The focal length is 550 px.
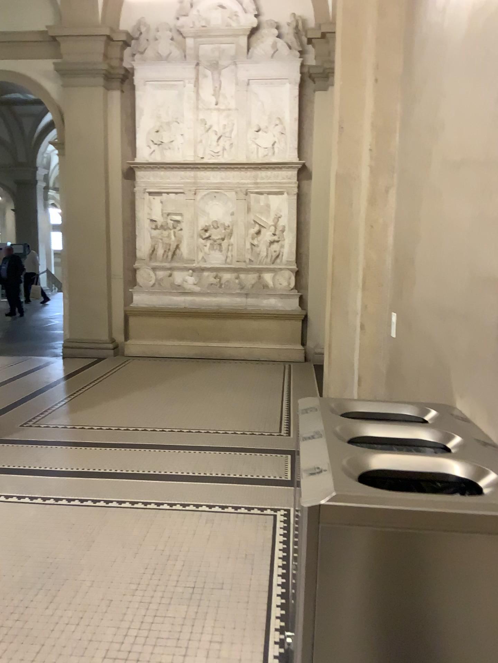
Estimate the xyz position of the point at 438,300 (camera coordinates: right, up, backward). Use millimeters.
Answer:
(780, 121, -2291)

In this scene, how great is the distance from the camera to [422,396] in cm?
251

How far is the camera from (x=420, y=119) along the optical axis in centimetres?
265

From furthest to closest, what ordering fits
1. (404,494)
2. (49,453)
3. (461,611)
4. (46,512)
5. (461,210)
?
(49,453) → (46,512) → (461,210) → (404,494) → (461,611)

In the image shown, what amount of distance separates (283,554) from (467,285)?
1.68 meters

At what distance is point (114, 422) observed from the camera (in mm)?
4863

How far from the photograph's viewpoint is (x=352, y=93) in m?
3.45

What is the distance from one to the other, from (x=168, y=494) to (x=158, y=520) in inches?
12.9

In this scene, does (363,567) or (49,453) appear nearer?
(363,567)

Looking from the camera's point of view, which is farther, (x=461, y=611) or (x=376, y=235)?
(x=376, y=235)

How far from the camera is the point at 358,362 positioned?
3.60m

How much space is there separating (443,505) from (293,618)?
1.23 meters

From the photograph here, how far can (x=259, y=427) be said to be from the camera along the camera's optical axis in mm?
4789

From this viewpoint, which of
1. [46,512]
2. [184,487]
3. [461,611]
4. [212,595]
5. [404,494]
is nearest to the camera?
[461,611]

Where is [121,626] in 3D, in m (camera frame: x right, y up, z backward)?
(-0.53, -1.23, -2.29)

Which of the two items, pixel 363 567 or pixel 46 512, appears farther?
pixel 46 512

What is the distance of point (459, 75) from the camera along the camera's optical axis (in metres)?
2.08

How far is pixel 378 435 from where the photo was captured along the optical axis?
172 cm

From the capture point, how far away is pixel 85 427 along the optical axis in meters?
4.74

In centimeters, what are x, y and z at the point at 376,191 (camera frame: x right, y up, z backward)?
(77, 85, -338)

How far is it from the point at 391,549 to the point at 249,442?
334cm

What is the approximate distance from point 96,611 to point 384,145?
2.91m

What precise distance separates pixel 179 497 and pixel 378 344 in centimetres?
159
